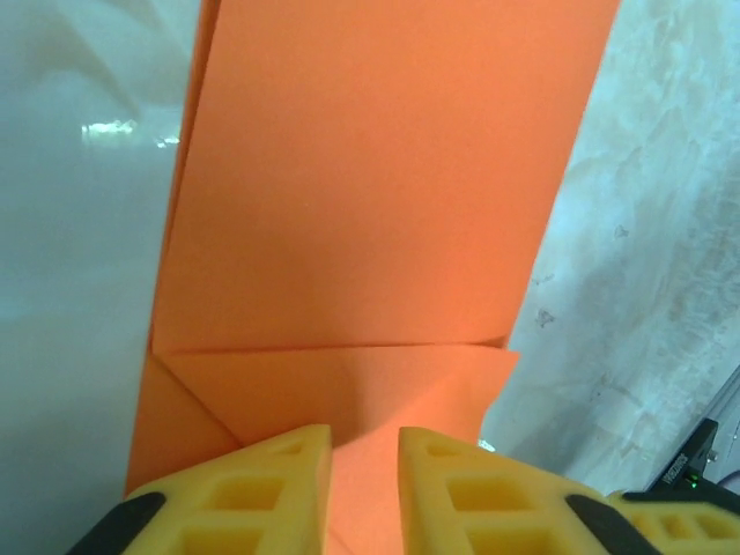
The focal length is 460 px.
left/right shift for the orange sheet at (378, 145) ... right 0.2cm
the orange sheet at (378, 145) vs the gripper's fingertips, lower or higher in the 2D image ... higher
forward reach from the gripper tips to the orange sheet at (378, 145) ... 1.8cm
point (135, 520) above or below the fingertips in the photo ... below
